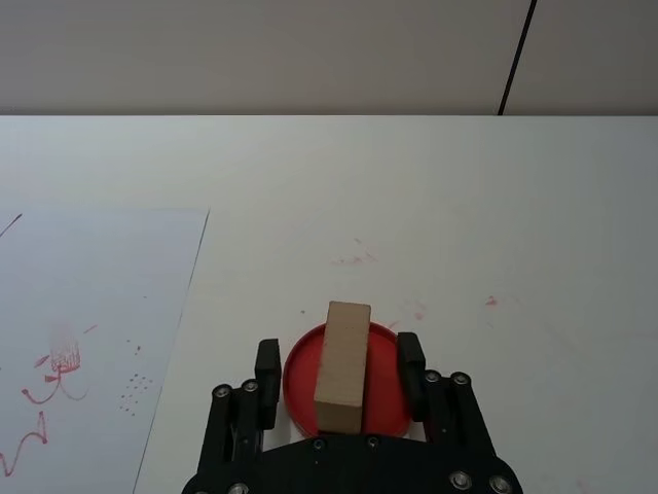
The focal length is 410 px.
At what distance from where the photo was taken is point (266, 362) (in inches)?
6.32

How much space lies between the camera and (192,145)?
340mm

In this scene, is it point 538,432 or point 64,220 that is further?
point 64,220

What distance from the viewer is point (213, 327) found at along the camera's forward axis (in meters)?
0.230

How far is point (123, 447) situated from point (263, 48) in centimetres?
30.0

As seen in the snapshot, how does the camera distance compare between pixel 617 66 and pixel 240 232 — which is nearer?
pixel 240 232

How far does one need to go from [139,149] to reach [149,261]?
0.405 feet

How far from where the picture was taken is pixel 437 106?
14.61 inches

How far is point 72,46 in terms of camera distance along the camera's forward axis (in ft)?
1.100

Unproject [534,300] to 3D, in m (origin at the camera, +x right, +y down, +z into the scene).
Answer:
(0.123, 0.031, 0.239)

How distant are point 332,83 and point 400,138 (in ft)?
0.255

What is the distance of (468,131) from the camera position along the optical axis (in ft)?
1.158

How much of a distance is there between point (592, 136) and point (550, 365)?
0.241 m

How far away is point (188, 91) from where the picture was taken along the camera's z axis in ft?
1.193

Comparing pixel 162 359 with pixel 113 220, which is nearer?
pixel 162 359

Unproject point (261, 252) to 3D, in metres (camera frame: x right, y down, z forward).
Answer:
(-0.043, 0.004, 0.270)

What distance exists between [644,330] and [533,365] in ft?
0.237

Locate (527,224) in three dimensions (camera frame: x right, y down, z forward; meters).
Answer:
(0.140, -0.016, 0.280)

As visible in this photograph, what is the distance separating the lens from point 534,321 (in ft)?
0.751

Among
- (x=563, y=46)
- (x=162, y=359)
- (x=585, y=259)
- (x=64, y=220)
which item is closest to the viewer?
(x=162, y=359)

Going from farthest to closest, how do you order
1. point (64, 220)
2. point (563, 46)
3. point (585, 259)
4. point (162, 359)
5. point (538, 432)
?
point (563, 46) > point (64, 220) > point (585, 259) > point (162, 359) > point (538, 432)

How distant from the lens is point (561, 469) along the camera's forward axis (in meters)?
0.177

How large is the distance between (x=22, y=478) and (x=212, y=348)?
95mm
